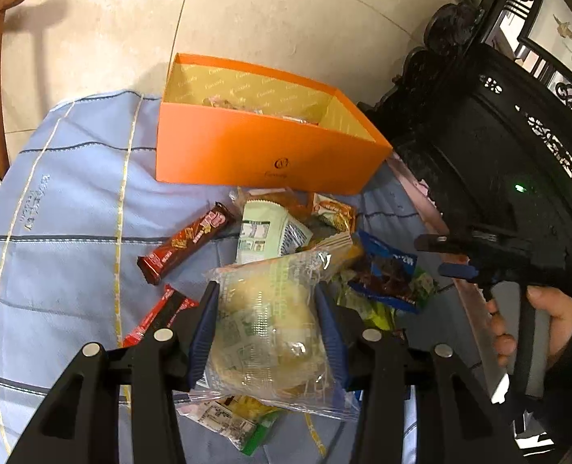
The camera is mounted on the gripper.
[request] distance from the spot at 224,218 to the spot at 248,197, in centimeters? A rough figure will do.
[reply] Roughly 4cm.
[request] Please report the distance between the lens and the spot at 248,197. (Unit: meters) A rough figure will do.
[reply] 0.30m or so.
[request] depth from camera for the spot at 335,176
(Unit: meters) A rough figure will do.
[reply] I'd say 0.37m.
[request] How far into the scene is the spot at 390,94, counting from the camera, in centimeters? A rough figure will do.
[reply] 44cm.
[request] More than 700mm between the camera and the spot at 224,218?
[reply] no
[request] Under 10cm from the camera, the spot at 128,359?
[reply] yes
